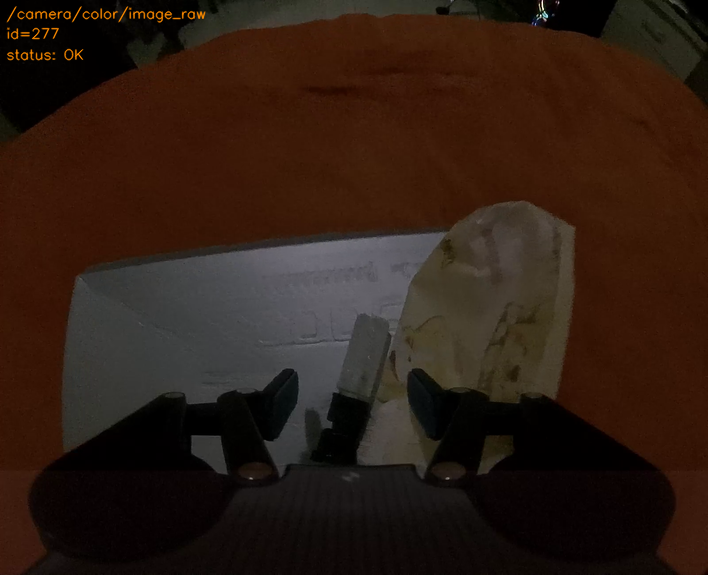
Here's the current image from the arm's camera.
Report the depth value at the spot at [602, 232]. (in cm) 22.3
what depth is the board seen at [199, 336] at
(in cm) 19.7
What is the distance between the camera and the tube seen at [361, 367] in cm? 18.6
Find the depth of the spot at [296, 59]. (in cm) 30.8
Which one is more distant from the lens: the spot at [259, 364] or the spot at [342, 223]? spot at [342, 223]
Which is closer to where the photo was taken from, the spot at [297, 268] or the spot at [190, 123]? spot at [297, 268]
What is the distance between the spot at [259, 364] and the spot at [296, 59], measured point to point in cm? 35.0
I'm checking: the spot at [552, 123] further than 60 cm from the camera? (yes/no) No.
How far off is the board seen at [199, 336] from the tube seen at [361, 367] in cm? 10.8
